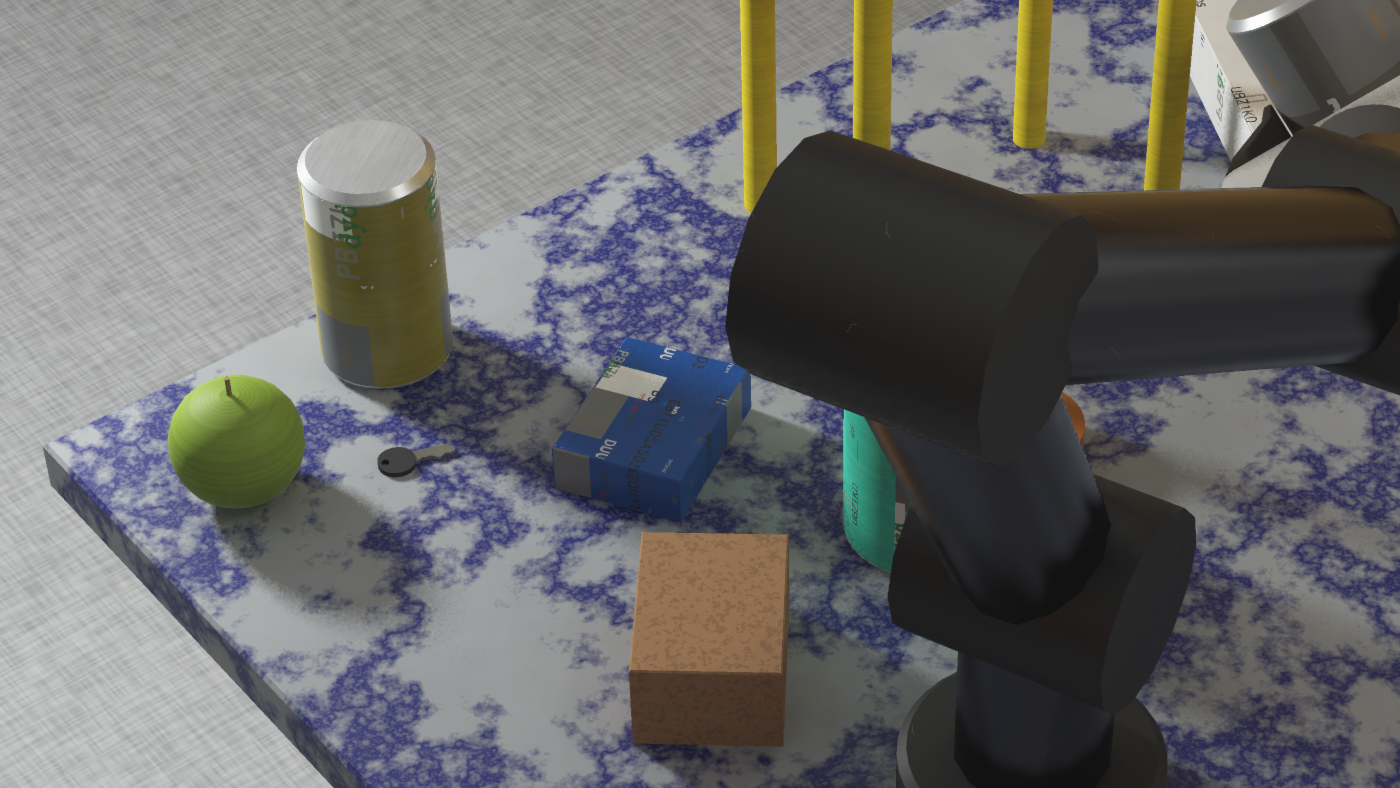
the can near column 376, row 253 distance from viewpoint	158 centimeters
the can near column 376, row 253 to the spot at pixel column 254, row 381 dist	8 centimeters
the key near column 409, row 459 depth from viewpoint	160 centimeters
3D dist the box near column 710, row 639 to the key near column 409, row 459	23 centimeters
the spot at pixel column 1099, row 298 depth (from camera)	112 centimeters
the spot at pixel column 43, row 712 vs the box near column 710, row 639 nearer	the box near column 710, row 639
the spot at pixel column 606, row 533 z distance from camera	156 centimeters
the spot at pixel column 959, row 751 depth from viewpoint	139 centimeters
